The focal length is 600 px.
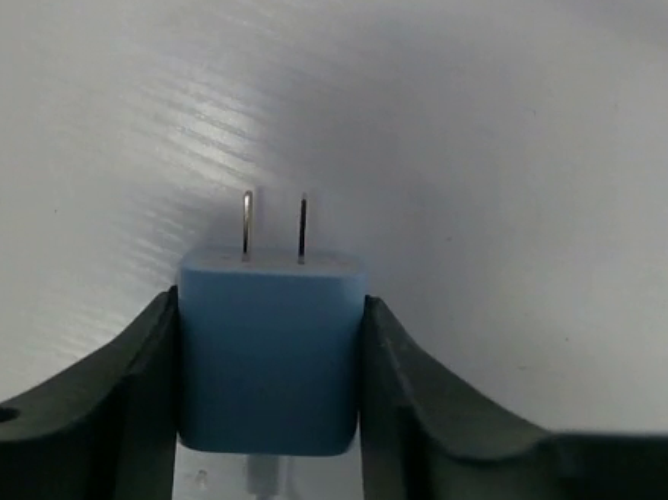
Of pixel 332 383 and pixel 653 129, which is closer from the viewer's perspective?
pixel 332 383

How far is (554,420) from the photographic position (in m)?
0.163

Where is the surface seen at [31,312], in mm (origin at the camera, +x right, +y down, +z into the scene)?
(-78, 16, 149)

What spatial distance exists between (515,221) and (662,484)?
0.407ft

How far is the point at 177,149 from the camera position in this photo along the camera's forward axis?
14.4 centimetres

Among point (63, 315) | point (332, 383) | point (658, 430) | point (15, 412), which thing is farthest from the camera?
point (63, 315)

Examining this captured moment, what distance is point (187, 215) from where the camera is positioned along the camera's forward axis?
14.7 cm

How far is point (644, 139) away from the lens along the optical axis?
0.150 m

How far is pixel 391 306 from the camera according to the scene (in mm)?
154

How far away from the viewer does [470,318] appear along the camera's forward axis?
0.512 feet

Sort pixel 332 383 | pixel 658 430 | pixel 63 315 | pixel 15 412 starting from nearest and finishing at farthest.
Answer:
pixel 658 430 < pixel 15 412 < pixel 332 383 < pixel 63 315

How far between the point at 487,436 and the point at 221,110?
104mm

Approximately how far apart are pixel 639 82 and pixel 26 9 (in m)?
0.149

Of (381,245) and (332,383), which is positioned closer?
(332,383)

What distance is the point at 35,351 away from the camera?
0.151 meters

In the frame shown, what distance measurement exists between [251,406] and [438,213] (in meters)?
0.066

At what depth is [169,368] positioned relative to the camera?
115mm

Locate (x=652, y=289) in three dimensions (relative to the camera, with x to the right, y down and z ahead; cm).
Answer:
(8.2, 1.0, 15.7)

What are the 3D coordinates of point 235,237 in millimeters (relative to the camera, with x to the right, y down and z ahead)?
(-25, -3, 149)

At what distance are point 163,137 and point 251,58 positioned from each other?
0.029 meters

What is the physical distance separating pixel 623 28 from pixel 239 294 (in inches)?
4.38

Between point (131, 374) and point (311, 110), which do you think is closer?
point (131, 374)

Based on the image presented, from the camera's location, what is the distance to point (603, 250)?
0.155 meters
